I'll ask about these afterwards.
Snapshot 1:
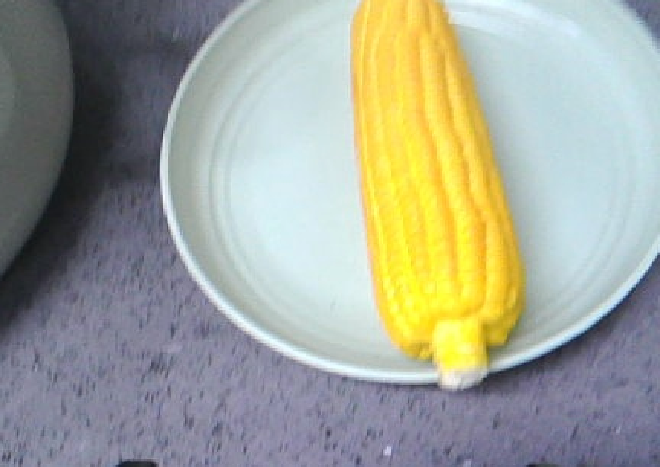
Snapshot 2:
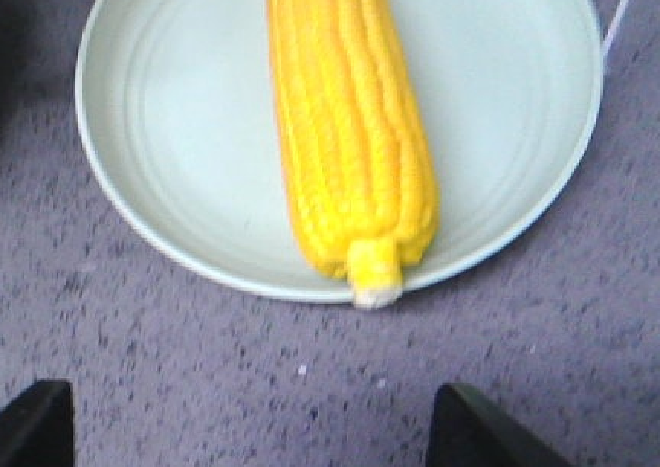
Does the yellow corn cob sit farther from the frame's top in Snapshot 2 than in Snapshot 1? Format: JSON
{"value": "no"}
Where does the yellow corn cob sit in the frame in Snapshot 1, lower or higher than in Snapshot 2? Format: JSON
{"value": "lower"}
